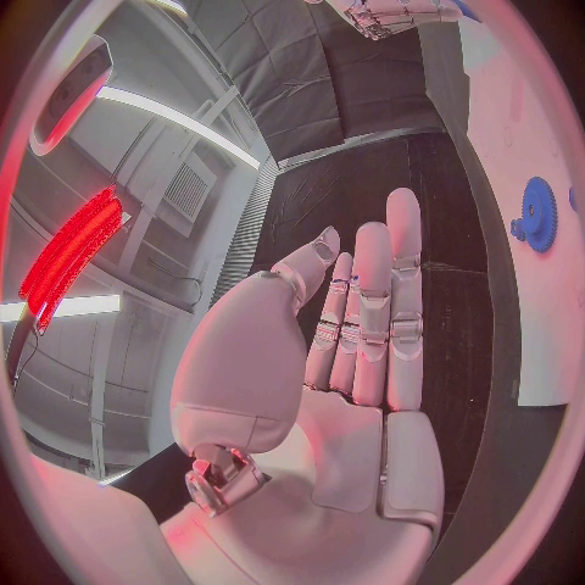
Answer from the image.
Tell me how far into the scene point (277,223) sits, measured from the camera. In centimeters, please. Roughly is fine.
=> 119
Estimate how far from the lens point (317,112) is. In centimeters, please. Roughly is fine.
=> 80
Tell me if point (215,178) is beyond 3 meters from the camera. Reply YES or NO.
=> NO
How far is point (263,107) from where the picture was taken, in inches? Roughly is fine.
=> 32
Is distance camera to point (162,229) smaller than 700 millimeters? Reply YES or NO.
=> NO
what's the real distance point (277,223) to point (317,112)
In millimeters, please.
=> 681
